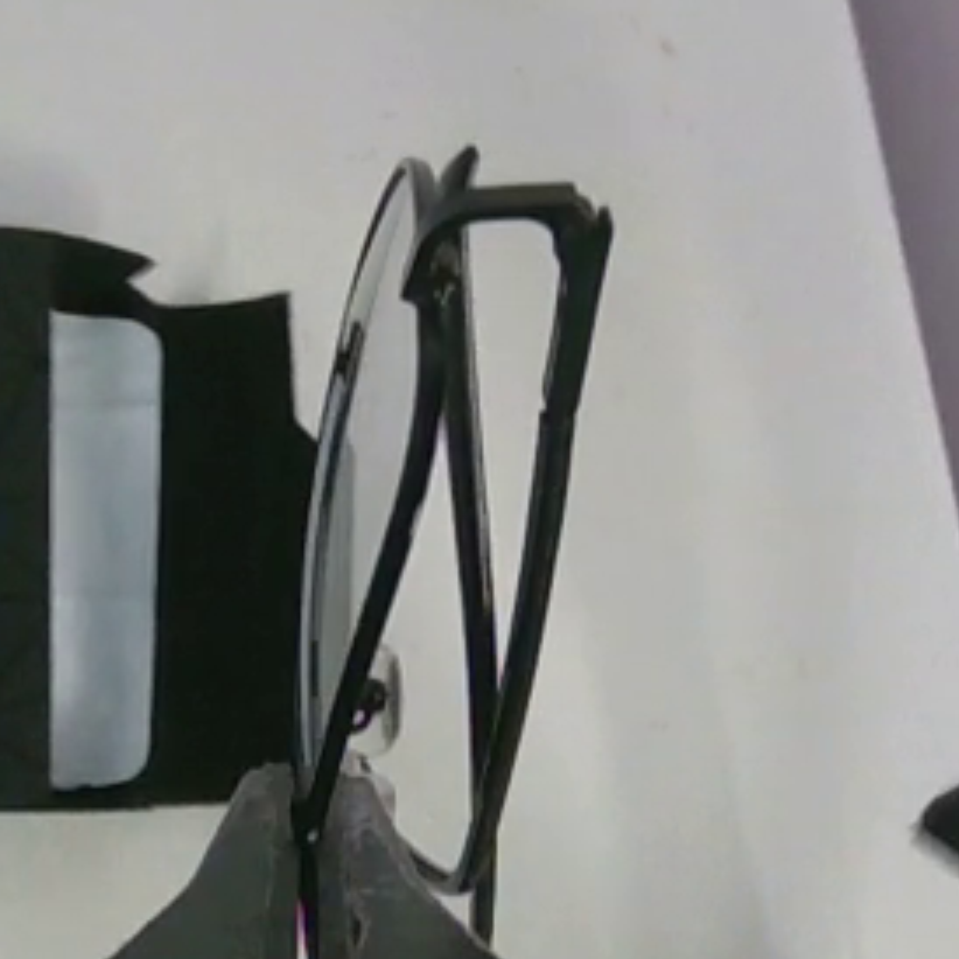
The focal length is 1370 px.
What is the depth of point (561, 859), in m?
0.508
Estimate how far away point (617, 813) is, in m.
0.530
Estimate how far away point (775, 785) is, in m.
0.593
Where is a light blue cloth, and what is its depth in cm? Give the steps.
Position in the image: (103, 547)
Endpoints: (106, 316), (106, 785)
Span in the image = 785 - 316 = 469 px
True span ~ 14.0 cm
Distance = focal length * true span / span in the image = 1370 * 14.0 / 469 = 40.9 cm
